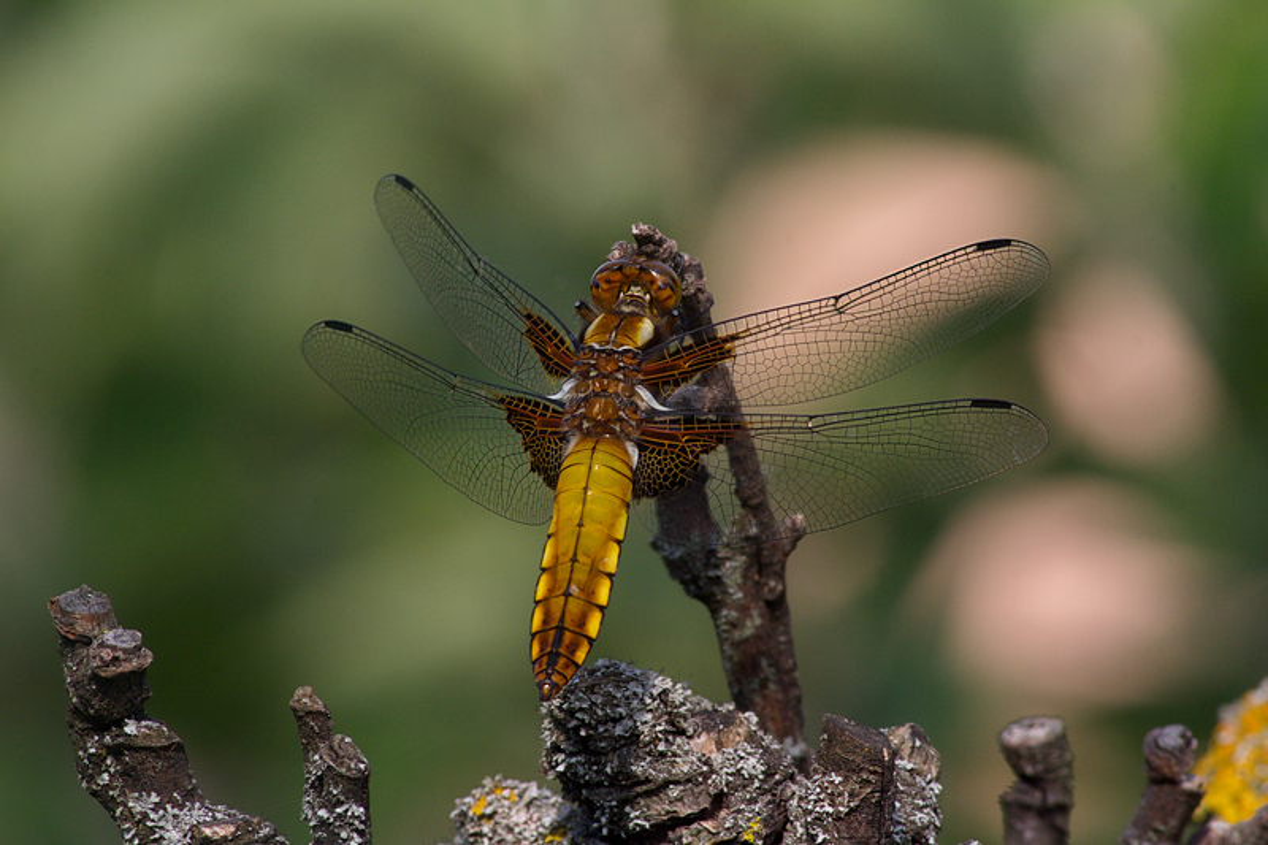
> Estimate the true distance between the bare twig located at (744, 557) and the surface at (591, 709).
2.3 cm.
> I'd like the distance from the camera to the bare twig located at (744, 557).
9.4 cm.
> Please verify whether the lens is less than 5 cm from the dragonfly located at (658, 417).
No.
